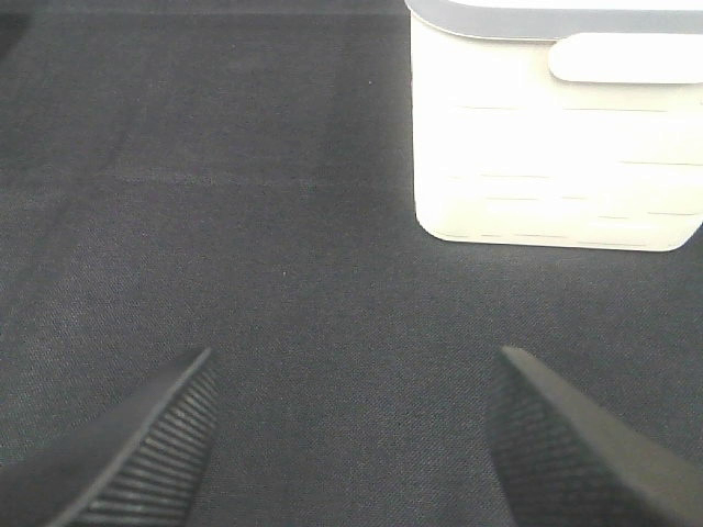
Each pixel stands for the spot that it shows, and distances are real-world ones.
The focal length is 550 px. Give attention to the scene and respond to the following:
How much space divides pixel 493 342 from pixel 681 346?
13.1cm

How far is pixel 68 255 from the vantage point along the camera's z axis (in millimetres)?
455

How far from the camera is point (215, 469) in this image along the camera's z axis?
346 mm

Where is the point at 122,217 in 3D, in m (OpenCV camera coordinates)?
(-0.199, -0.023, 0.480)

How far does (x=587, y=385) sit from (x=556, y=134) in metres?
0.17

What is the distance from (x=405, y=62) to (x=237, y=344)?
14.81 inches

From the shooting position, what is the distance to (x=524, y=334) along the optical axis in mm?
402

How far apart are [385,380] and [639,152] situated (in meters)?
0.22

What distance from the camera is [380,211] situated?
1.577 feet

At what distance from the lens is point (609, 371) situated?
1.255 ft

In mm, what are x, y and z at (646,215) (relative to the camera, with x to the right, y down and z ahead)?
(213, -21, 401)

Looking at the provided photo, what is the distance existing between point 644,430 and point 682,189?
162 mm

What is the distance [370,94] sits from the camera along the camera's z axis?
22.93 inches

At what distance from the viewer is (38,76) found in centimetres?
61.1

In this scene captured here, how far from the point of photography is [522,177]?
0.38 meters

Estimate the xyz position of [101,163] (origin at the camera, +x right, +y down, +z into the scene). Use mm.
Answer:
(-236, -77, 523)

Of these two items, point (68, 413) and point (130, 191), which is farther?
point (130, 191)

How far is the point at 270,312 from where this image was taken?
419mm

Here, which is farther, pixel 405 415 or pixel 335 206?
pixel 335 206

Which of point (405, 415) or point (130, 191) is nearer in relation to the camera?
point (405, 415)

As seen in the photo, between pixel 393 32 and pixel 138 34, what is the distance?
302 mm
